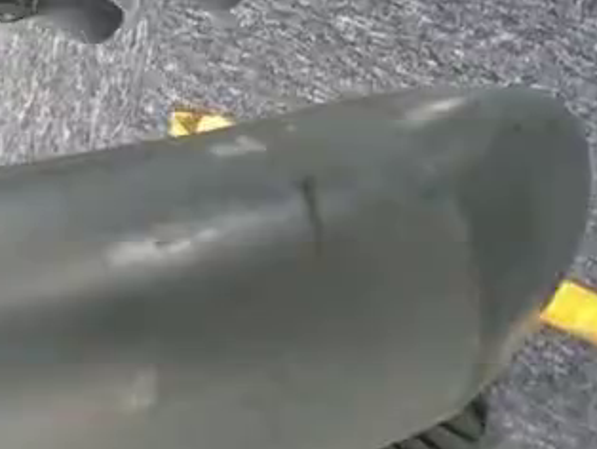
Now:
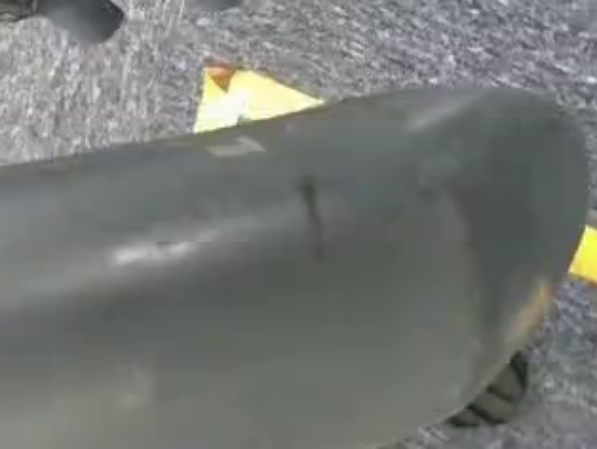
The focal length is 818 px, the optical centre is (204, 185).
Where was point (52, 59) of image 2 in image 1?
[23, 102]
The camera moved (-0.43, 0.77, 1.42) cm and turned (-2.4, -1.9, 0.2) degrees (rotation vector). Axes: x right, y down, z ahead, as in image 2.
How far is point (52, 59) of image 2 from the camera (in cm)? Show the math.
In image 1: (23, 102)
Lens distortion: small
Corrected for the turn = (23, 102) rotated by (2.4, 1.9, -0.2) degrees = (50, 68)
Parallax in y = 68 - 59 = 9 px, too small to triangulate
Depth by eye ≈ 83.9 cm
